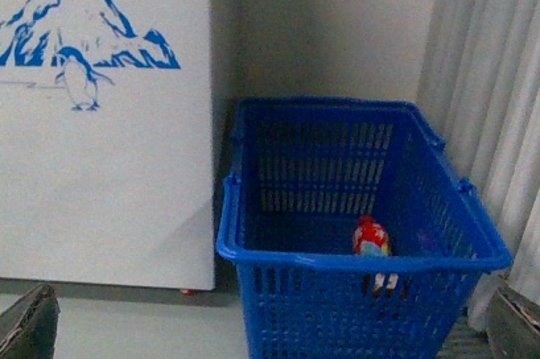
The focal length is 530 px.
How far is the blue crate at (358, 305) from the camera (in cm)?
61.2
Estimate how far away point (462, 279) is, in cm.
60.7
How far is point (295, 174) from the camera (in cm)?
99.6
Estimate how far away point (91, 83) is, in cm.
65.0
